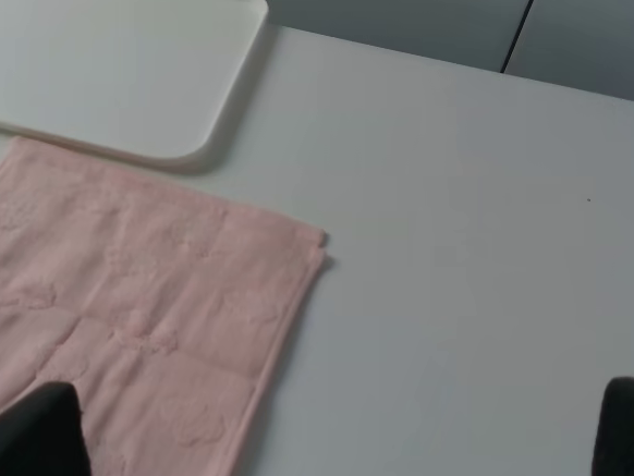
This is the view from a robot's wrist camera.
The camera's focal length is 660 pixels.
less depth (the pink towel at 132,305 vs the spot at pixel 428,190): pink towel at 132,305
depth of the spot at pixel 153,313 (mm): 405
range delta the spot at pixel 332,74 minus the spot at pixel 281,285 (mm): 140
